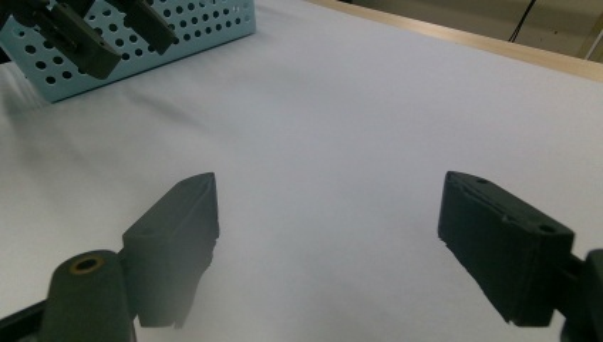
Query: Measure how far pixel (571, 30) and the basket located at (206, 23) are from each other. Use inches.
Result: approx. 53.5 inches
Query: Please tell me the depth of the basket located at (206, 23) as seen from the camera. Use inches.
Result: approx. 14.9 inches
Query: How far does pixel (212, 136) lie from the point of view of this shot in inches?
Result: approx. 10.6 inches
Query: Do you think pixel (559, 270) or pixel (137, 42) is closer to the camera?
Result: pixel (559, 270)
Query: Distance from pixel (137, 42) to pixel (575, 198) in inches?
Result: approx. 16.4 inches
Query: From the camera's point of view, how much farther is pixel (356, 66) than pixel (575, 198) in inches?
Result: approx. 5.9 inches
Query: distance from camera to pixel (583, 33) in inches?
Result: approx. 43.4 inches
